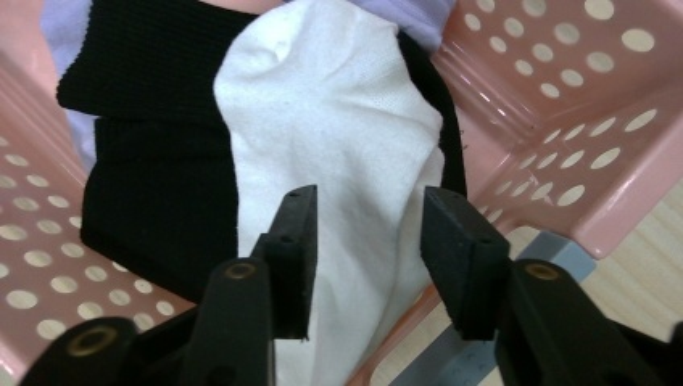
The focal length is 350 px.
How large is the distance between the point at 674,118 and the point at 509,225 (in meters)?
0.054

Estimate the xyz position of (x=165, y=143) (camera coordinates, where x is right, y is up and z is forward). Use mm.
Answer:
(-79, 22, 156)

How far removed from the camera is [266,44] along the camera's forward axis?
0.467 feet

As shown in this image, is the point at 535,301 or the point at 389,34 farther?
the point at 389,34

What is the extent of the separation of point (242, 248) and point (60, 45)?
145 millimetres

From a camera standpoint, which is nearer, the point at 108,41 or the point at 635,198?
the point at 635,198

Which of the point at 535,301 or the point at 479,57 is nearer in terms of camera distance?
the point at 535,301

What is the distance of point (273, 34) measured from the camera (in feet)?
0.465

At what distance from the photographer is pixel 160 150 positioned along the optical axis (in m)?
0.156

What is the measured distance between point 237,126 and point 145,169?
49 millimetres

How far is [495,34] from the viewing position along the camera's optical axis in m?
0.148

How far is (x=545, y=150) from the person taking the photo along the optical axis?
146mm

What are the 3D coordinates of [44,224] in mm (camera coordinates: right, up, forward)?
(-131, -14, 154)

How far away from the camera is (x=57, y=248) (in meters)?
0.148

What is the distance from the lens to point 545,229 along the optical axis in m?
0.105

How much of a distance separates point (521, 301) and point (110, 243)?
0.548 feet

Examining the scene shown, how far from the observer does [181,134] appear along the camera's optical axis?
15.6 cm
